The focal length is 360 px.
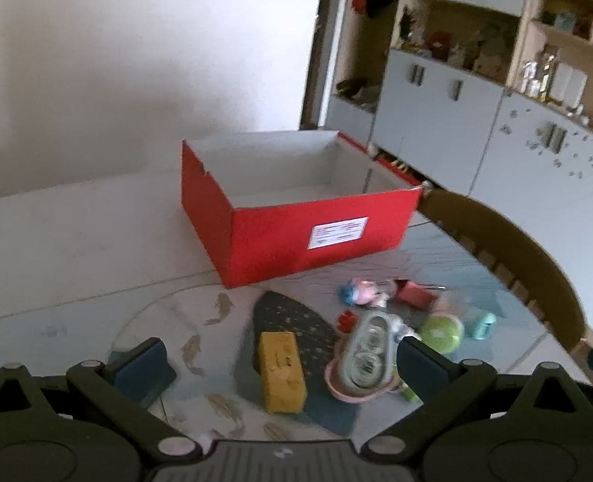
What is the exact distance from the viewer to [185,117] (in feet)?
4.06

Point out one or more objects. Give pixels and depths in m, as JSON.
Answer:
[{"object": "dark insole-shaped mat", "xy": [291, 319], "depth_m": 0.391}, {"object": "oval tape dispenser", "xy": [370, 348], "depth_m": 0.322}, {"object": "open red box", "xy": [315, 233], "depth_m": 0.423}, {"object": "yellow block", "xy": [281, 372], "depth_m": 0.296}]

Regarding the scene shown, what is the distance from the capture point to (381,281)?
470mm

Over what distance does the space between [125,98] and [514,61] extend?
6.647 ft

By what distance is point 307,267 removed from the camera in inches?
18.12

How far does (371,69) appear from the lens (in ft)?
9.91

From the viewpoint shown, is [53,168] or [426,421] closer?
[426,421]

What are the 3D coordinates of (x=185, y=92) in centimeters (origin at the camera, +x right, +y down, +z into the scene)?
(-39.9, -54.4, 118.1)

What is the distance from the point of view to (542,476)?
0.04 m

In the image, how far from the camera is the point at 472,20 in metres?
2.04

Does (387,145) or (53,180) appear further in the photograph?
(387,145)

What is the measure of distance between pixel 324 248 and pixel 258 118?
1093mm

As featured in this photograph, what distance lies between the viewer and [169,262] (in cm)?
43.6

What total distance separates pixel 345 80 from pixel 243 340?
3.21 m

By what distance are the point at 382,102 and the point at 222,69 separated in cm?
176.6

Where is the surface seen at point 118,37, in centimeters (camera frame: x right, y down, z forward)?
(-57.5, -68.0, 93.7)

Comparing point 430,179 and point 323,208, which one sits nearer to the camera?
point 323,208

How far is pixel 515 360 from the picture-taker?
379mm
